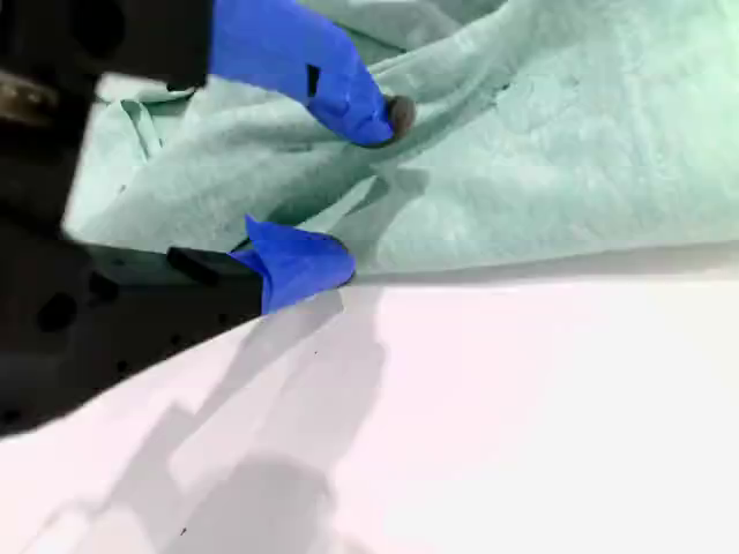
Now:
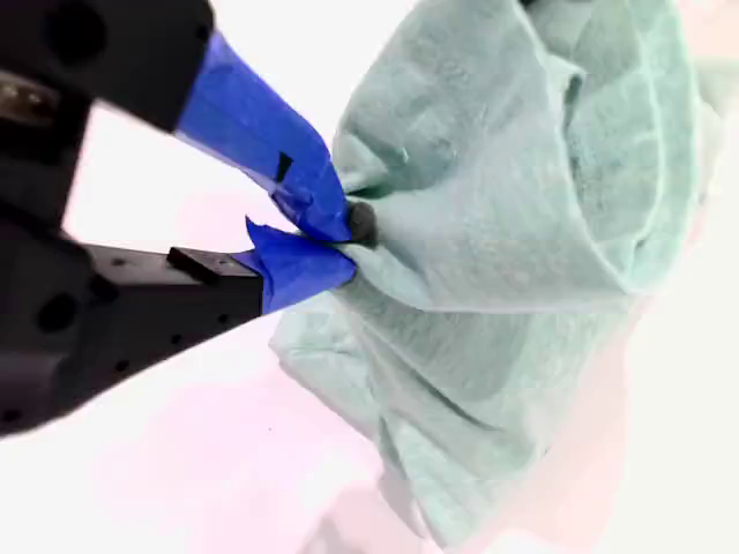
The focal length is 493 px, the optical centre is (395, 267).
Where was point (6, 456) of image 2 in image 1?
out of view
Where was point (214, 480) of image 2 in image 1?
out of view
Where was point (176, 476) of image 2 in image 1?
out of view
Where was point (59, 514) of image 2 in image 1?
out of view
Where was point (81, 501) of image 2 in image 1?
out of view
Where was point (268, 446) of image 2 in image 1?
out of view
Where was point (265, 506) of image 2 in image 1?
out of view
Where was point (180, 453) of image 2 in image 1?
out of view
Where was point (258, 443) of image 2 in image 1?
out of view
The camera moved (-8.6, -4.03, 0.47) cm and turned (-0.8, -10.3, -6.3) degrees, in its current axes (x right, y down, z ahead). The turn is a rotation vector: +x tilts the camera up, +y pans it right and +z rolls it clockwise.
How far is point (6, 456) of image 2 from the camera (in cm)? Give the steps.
Match in image 1: out of view, so can't triangulate
Depth by eye ≈ 31.5 cm
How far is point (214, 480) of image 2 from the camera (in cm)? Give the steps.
Match in image 1: out of view, so can't triangulate
Depth by eye ≈ 23.6 cm
